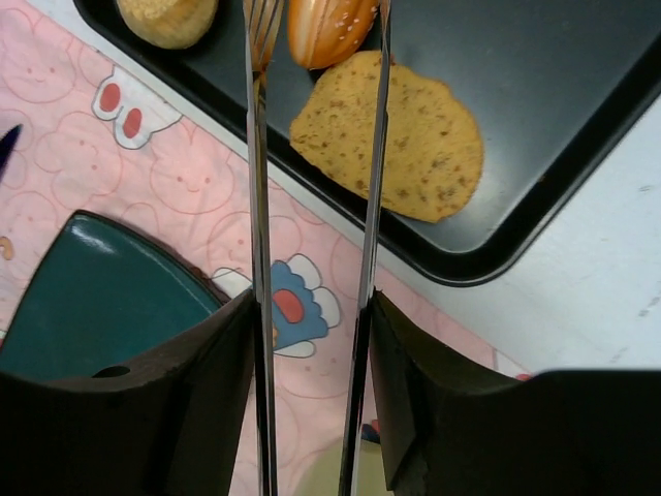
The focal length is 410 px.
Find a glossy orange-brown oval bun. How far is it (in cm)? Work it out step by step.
Location: (326, 30)
Edges: (288, 34), (366, 34)
Apparent size = 366 - 288 = 78 px
True size ≈ 4.2 cm
Depth = focal length · true size / apparent size = 410 · 4.2 / 78 = 22.1 cm
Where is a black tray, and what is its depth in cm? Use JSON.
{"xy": [556, 76], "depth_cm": 23.0}
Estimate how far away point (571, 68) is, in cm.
22.7
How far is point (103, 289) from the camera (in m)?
0.297
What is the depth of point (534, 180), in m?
0.240
